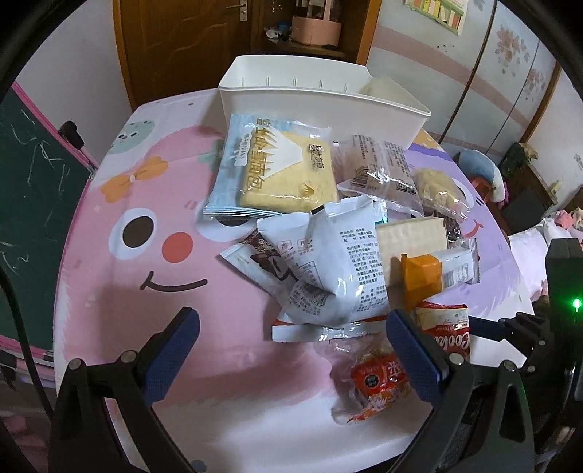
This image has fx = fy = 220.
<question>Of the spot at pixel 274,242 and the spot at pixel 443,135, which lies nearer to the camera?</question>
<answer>spot at pixel 274,242</answer>
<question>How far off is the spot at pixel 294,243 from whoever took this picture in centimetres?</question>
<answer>15.1</answer>
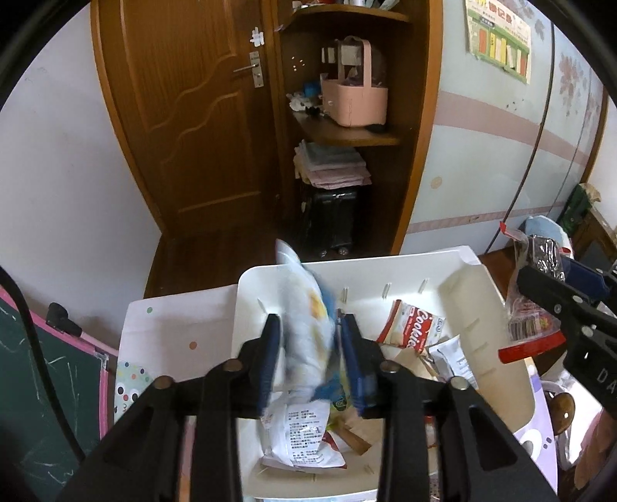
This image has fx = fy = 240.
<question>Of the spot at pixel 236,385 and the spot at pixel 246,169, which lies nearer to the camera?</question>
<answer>spot at pixel 236,385</answer>
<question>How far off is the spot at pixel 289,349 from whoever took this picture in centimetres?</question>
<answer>9.5</answer>
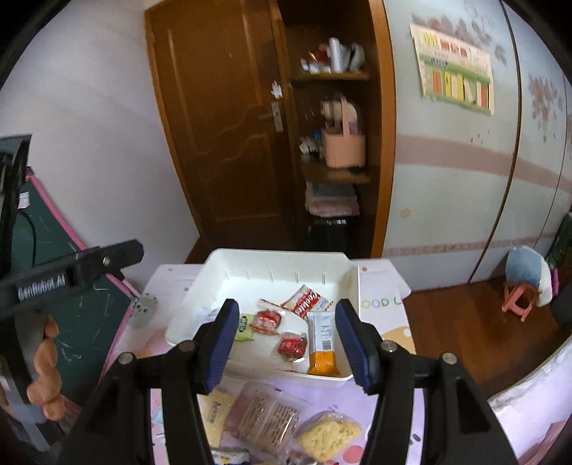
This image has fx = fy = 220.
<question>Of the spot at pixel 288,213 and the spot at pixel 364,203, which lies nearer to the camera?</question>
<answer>spot at pixel 364,203</answer>
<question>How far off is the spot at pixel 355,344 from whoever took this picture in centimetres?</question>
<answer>8.2</answer>
